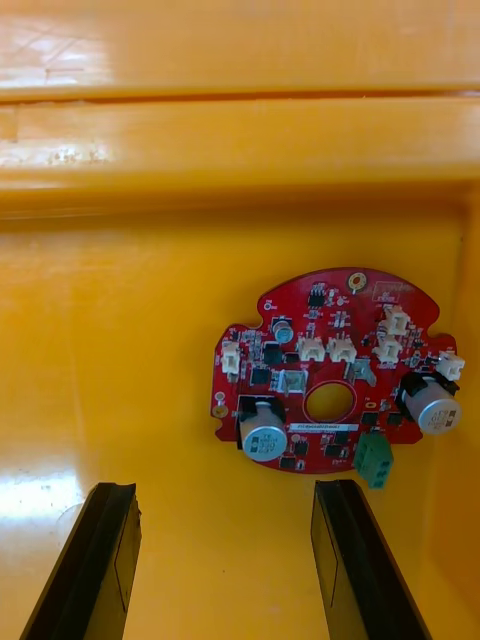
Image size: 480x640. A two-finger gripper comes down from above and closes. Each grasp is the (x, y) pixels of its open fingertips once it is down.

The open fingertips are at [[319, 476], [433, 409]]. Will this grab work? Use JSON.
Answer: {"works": false, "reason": "blocked"}

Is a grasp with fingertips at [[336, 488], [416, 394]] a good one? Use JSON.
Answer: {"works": false, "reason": "blocked"}

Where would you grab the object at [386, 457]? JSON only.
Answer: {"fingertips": [[333, 451], [405, 455]]}

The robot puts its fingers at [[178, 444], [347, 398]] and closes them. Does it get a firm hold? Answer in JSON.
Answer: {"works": true}

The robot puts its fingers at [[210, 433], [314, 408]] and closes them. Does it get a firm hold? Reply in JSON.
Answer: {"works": true}

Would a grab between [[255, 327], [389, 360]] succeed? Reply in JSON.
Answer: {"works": false, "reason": "blocked"}

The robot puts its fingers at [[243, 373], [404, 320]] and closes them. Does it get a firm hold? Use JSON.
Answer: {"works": false, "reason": "blocked"}

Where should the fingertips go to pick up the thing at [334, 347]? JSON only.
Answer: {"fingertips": [[315, 380], [333, 308]]}

